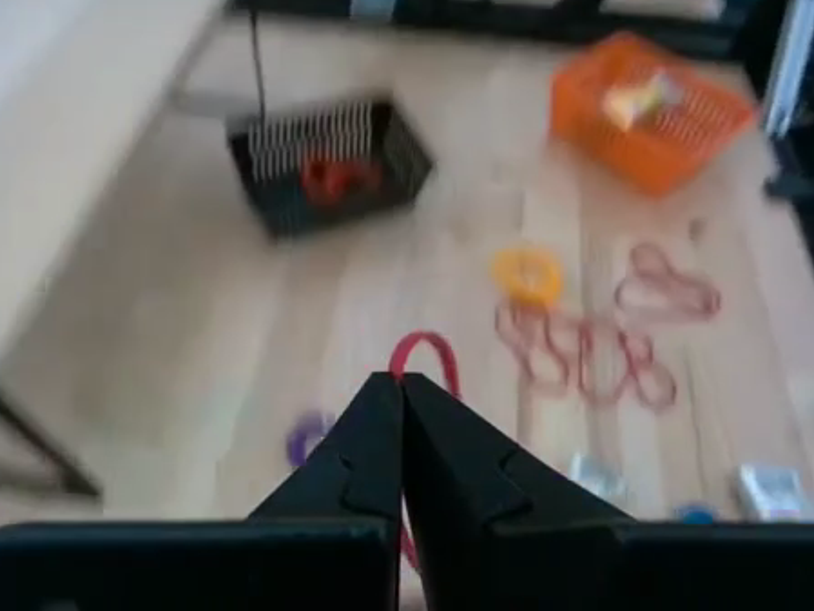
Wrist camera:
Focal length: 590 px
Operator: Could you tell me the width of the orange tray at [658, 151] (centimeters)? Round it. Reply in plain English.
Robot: The orange tray at [658, 151] is roughly 16 cm across.
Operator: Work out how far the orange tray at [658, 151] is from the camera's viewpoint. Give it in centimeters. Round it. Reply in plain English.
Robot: The orange tray at [658, 151] sits 50 cm from the camera.
